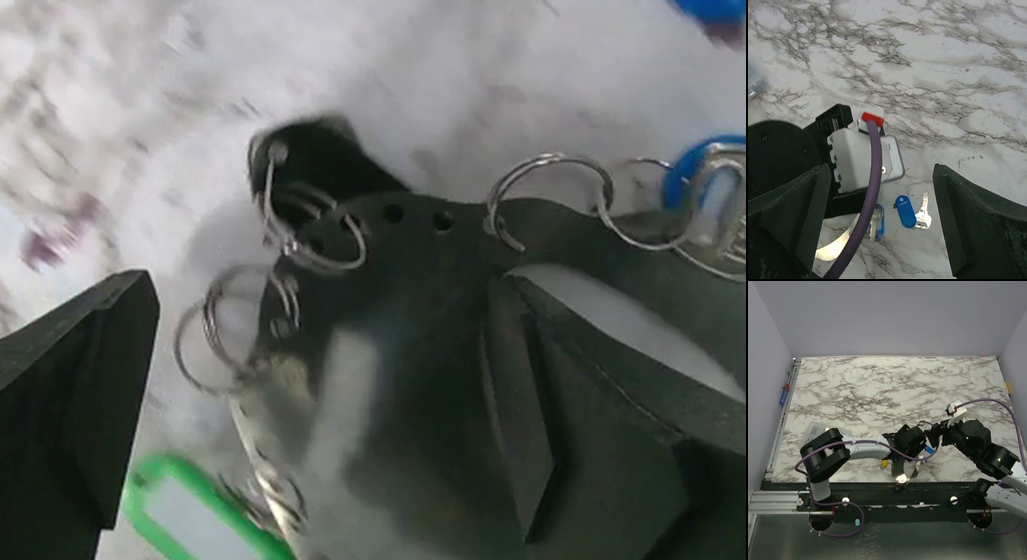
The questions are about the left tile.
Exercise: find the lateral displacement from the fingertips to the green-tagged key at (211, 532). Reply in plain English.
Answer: Lining my fingers up with the green-tagged key at (211, 532) takes a sideways move of 1.1in to the left.
